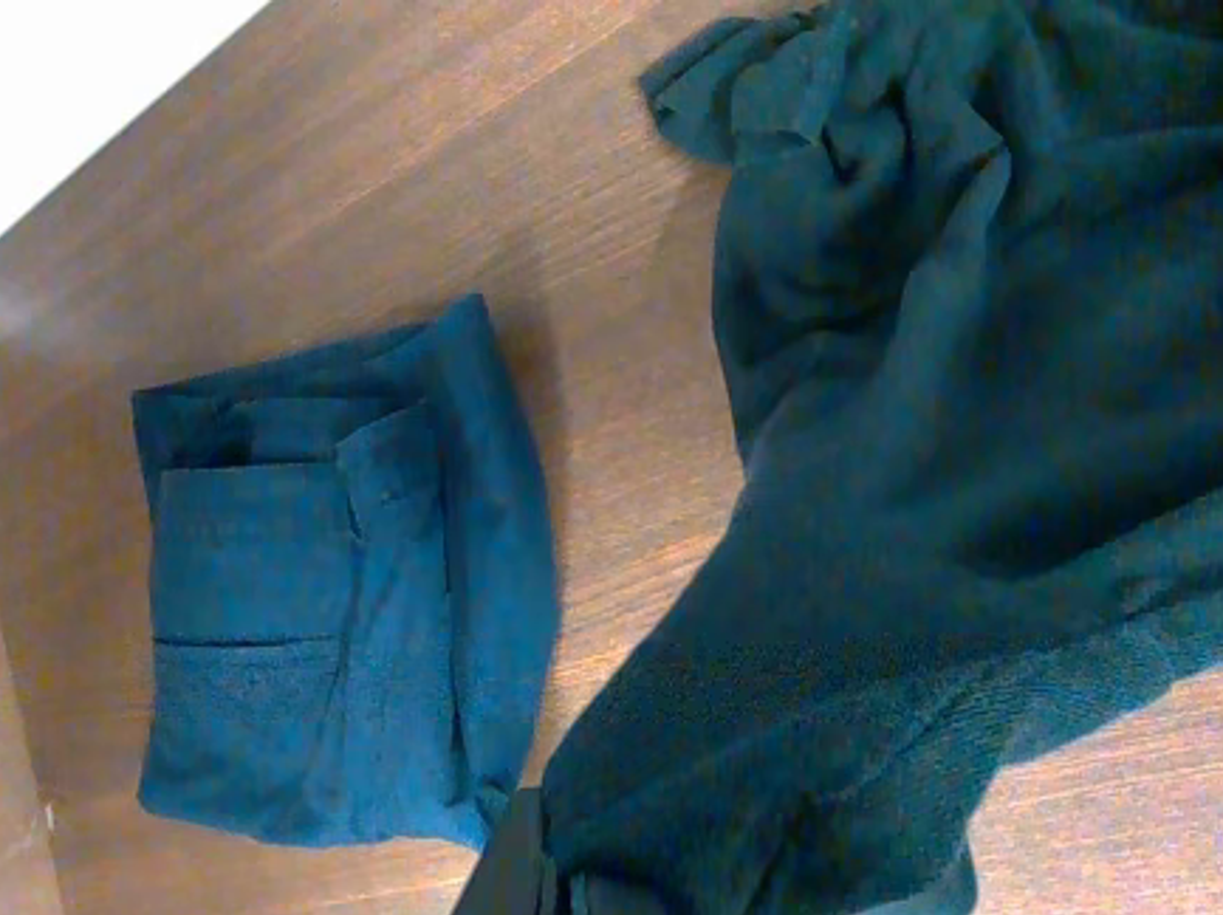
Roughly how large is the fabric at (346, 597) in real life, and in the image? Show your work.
Physical span: about 26.3 cm
Edges: (343, 342), (350, 841)
Span in the image = sqrt((350 - 343)^2 + (841 - 342)^2) = 499 px
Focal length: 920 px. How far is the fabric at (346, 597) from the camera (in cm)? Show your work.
Distance from the camera = focal length * physical span / span in the image = 920 * 26.3 / 499 = 48.5 cm
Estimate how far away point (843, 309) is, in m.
0.365
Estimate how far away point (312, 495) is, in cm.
47.7
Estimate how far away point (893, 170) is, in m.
0.356
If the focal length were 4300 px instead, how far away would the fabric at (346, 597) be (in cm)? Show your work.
Distance from the camera = focal length * physical span / span in the image = 4300 * 26.3 / 499 = 226.6 cm
